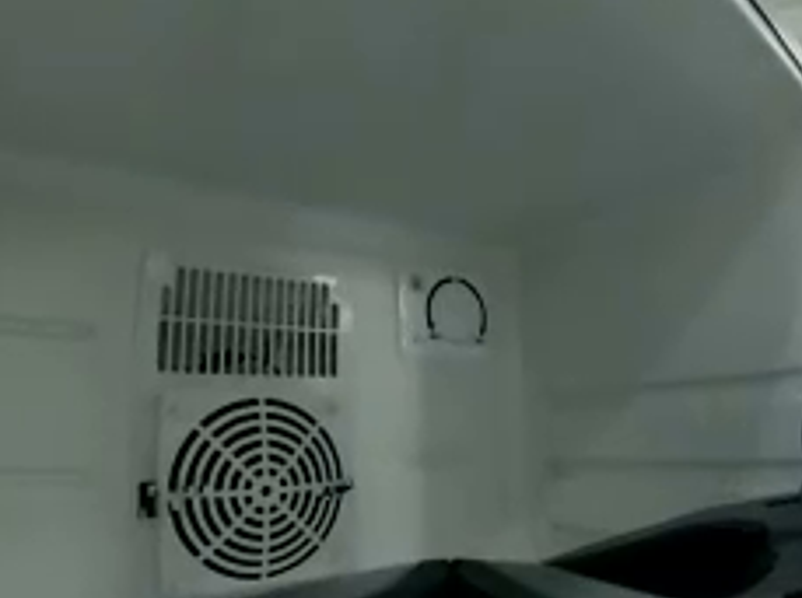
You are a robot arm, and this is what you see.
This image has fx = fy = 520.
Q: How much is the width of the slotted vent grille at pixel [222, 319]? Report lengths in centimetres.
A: It's about 4.8 centimetres across.
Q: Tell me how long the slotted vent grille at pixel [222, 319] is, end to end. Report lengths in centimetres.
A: I'd put the slotted vent grille at pixel [222, 319] at 8.7 centimetres.
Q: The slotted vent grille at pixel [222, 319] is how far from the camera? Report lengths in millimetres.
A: Approximately 229 millimetres.
